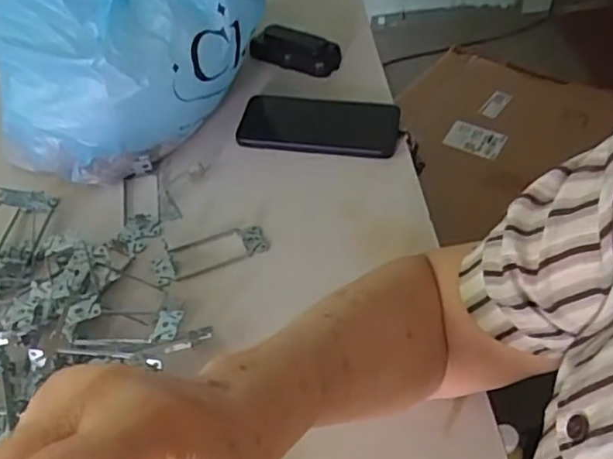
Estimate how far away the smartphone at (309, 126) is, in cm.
66.5
